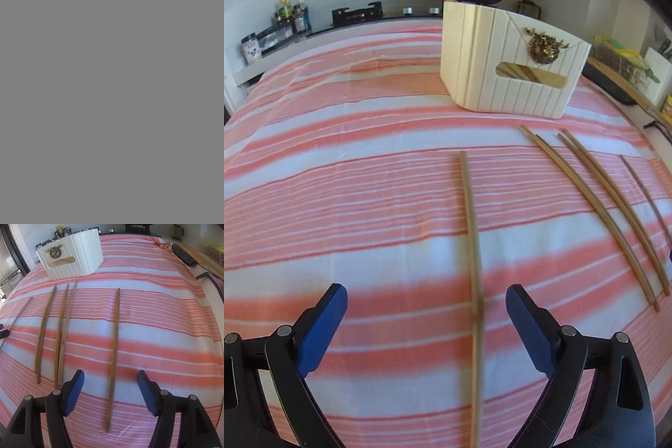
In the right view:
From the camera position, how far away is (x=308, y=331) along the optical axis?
63 mm

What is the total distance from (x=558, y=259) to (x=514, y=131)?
0.14 meters

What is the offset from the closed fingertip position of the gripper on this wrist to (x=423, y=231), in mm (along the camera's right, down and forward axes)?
(-2, -32, 9)

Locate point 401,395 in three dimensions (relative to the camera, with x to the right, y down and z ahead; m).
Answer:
(-0.023, 0.095, 0.087)

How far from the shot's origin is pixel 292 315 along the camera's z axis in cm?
9.9

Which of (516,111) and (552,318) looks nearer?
(552,318)

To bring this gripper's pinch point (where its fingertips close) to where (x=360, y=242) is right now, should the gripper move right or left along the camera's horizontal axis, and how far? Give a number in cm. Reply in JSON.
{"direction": "left", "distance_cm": 4.3}

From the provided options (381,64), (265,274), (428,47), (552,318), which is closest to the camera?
(552,318)

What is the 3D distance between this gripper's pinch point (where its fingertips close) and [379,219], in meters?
0.05

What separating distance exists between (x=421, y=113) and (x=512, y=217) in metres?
0.14

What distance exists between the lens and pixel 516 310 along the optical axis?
9.9 centimetres

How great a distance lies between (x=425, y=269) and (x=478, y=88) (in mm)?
188

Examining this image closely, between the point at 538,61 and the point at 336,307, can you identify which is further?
the point at 538,61

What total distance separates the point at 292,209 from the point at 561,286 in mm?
209

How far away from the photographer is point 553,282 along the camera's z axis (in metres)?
0.13

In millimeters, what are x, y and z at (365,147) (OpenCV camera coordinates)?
(-72, -69, 171)

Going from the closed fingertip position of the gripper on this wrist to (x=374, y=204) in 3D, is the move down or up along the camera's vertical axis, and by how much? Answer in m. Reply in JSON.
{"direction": "up", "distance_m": 0.051}

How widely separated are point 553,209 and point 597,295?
78mm

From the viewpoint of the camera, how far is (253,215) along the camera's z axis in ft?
0.41

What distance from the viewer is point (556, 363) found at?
58 mm

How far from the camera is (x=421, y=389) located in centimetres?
9.1

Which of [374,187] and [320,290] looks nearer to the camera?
[320,290]

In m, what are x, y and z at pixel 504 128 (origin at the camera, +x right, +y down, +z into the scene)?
(0.062, -0.101, 0.204)

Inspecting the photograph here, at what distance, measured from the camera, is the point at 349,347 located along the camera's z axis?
0.318ft

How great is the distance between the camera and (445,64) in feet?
0.74

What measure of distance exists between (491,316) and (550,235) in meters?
0.07

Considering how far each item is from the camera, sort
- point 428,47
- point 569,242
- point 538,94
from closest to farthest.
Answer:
1. point 569,242
2. point 538,94
3. point 428,47
